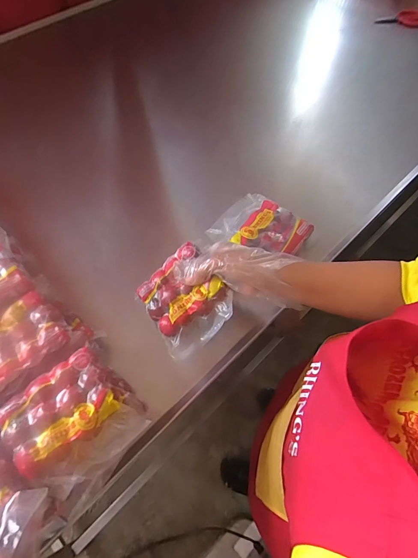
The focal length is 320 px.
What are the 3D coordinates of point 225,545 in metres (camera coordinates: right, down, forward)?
(0.050, 0.823, 0.994)

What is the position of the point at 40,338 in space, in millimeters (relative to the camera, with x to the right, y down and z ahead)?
(-203, 72, 388)

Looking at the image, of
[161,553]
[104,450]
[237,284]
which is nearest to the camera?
[104,450]

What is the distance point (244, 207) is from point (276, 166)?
1.000 metres

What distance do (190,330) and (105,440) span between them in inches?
6.94

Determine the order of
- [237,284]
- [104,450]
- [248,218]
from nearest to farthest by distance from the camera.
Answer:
[104,450], [237,284], [248,218]

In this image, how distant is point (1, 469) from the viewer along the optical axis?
1.071ft

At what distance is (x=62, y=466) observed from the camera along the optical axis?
1.125ft

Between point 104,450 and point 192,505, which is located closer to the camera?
point 104,450

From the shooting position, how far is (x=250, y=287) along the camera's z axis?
1.387ft

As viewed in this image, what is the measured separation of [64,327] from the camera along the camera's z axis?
411 millimetres

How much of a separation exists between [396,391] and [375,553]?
0.109 meters

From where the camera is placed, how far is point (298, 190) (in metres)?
1.585

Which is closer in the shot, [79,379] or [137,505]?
[79,379]

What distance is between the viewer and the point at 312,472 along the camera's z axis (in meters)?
0.257

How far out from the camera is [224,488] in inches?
42.85

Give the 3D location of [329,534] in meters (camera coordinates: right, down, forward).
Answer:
(0.080, 0.169, 0.213)

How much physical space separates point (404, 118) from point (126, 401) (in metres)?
1.387

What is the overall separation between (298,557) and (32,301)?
1.289 feet

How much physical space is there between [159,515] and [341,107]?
1623mm

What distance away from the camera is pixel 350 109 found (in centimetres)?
125.0

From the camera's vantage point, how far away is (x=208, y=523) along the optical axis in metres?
1.038

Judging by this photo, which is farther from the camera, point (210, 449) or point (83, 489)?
point (210, 449)
